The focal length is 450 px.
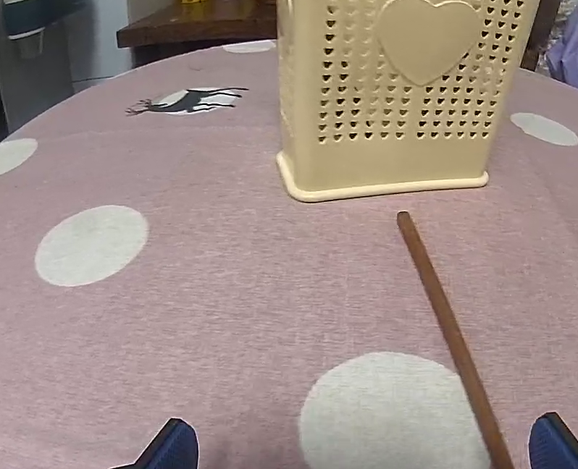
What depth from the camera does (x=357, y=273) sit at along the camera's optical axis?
20.8 cm

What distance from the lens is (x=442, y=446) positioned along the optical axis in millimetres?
136

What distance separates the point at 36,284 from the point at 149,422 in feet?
0.37

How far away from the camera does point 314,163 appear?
24.4cm

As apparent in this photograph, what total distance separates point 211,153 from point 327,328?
0.568 ft

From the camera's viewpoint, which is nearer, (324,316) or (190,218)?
(324,316)

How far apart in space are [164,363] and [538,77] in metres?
0.58

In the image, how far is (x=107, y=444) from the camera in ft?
0.46

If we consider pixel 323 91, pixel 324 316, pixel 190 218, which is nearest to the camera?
pixel 324 316

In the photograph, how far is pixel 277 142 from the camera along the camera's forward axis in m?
0.32

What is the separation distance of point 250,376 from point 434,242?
0.400 ft

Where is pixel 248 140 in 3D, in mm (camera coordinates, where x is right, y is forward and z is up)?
(-31, 323, 70)

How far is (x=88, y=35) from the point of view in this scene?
2.748ft

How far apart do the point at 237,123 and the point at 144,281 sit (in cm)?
17.9

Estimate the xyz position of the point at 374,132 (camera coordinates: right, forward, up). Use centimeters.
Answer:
(4.6, 23.8, 5.7)

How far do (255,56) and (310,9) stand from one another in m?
0.35

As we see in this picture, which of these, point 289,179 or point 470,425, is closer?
point 470,425

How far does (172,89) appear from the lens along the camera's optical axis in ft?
1.40

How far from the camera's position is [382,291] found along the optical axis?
19.8 centimetres

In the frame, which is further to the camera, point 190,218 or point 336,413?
point 190,218

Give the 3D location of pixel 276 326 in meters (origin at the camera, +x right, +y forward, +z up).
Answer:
(-0.006, 0.184, -0.038)

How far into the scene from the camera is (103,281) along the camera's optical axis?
0.21 m

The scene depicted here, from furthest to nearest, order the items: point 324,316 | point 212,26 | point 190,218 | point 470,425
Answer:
point 212,26, point 190,218, point 324,316, point 470,425
